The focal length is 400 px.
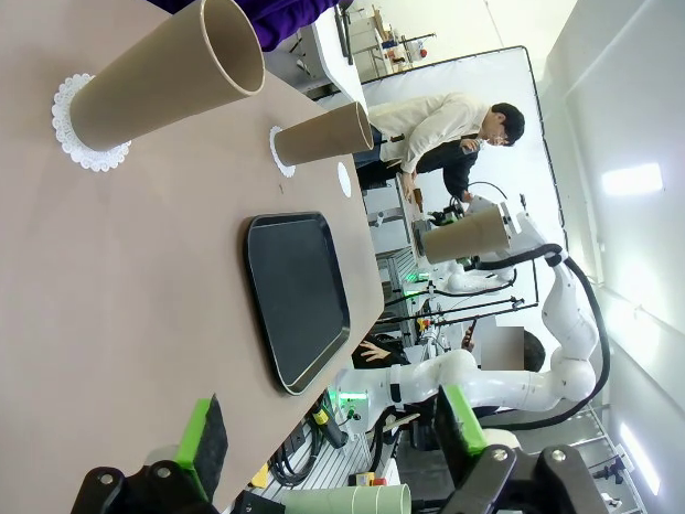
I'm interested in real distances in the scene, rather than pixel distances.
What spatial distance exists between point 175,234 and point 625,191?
3.483m

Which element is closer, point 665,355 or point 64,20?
point 64,20

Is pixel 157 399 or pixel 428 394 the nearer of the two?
pixel 157 399

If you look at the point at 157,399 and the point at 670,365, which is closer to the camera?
the point at 157,399

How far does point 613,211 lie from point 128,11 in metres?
3.786

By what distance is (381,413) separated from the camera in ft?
3.567

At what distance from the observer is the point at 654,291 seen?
249.0cm

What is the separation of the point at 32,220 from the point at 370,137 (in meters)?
0.561

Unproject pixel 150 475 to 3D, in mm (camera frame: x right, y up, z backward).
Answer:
(-50, -57, -85)

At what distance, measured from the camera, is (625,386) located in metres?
3.187

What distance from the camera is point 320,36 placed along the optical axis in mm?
1204

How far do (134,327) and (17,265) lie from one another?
124mm

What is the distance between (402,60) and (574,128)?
2.008 meters

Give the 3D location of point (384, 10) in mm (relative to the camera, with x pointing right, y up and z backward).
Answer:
(510, 2962, -4155)

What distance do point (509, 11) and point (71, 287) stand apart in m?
5.081

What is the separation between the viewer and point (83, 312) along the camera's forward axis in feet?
0.863

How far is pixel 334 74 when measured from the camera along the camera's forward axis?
1271mm

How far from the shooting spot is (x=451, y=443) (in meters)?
0.105

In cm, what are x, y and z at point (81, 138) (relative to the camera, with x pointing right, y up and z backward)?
(-22.1, 10.1, -27.7)

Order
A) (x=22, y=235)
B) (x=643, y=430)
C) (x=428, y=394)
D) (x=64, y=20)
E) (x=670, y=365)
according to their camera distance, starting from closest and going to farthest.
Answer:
(x=22, y=235) < (x=64, y=20) < (x=428, y=394) < (x=670, y=365) < (x=643, y=430)

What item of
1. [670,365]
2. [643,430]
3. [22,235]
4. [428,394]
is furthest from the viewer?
[643,430]

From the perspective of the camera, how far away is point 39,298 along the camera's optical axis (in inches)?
8.89

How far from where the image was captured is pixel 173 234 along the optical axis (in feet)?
1.275
